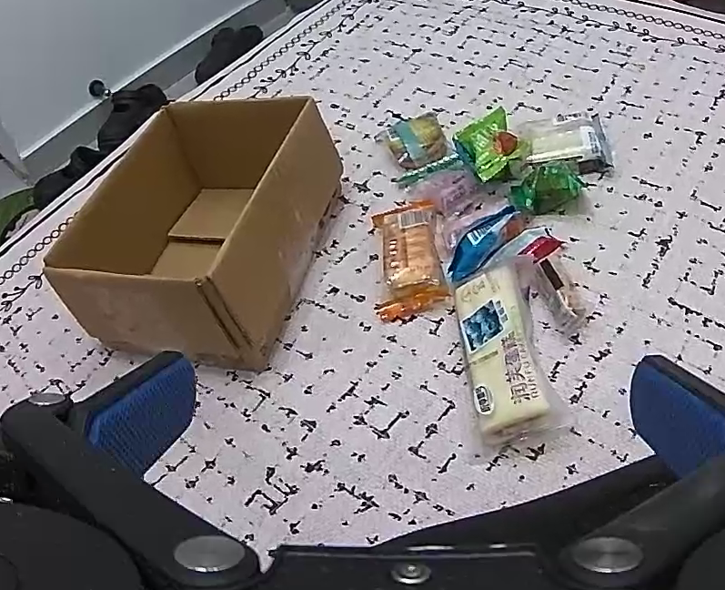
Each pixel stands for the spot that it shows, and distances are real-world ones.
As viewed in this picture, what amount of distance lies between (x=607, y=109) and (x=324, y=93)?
0.279 meters

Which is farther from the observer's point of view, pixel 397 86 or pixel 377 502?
pixel 397 86

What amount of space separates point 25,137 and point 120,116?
24.5cm

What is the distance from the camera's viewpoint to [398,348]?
43.2cm

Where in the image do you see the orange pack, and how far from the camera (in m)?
[410,260], 0.452 m

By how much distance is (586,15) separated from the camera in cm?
64.7

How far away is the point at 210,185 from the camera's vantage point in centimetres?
59.5

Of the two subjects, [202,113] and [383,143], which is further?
[383,143]

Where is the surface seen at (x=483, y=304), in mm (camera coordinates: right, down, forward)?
(73, 6, 407)

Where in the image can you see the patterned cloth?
(710, 142)

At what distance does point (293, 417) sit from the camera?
1.359 ft

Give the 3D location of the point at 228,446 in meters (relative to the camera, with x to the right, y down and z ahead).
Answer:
(-0.084, 0.096, 0.415)

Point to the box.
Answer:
[201, 233]

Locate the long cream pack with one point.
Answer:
(501, 370)

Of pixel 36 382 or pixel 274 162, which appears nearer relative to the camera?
pixel 274 162

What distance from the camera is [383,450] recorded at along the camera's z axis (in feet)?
1.259

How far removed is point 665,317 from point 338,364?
210 millimetres

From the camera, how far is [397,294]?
1.457ft

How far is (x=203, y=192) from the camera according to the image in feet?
1.955

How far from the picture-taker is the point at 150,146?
0.532 meters

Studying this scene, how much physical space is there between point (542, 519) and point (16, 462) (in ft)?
0.918
